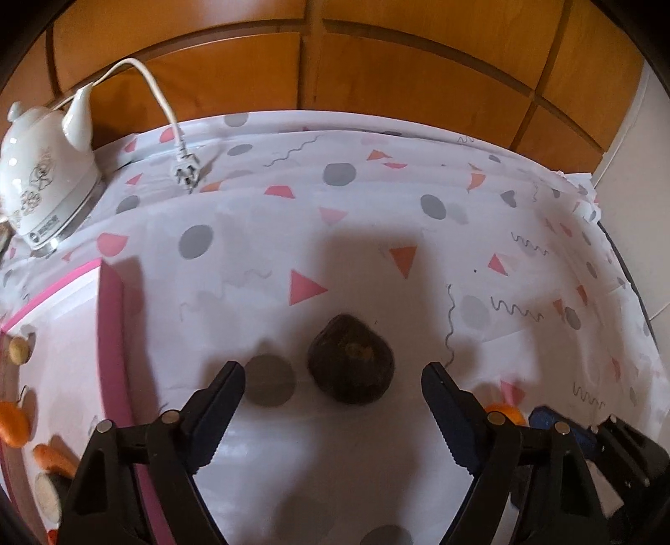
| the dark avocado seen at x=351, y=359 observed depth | 12 cm |
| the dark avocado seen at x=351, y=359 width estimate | 4 cm |
